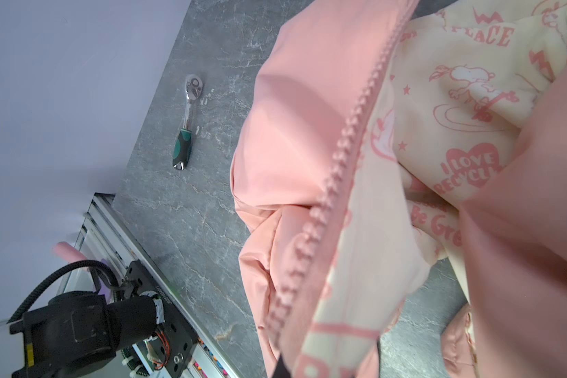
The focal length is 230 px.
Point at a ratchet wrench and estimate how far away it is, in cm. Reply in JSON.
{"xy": [186, 120], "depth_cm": 39.7}
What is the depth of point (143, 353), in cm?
39.0
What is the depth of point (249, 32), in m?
0.38
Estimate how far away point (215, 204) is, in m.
0.36
